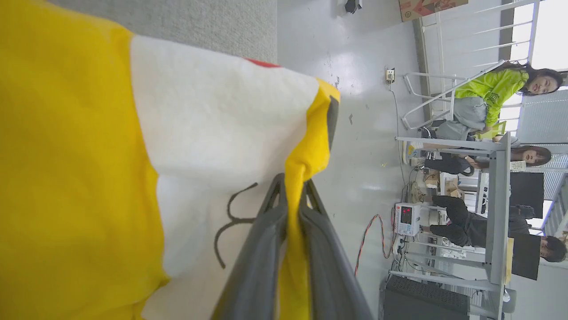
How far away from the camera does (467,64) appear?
2426mm

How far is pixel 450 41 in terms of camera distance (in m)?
2.351

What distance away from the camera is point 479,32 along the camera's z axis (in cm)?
218.1

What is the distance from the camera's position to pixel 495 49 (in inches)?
87.51

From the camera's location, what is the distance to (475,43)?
2262mm

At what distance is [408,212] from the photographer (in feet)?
6.672

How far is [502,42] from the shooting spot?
2163mm
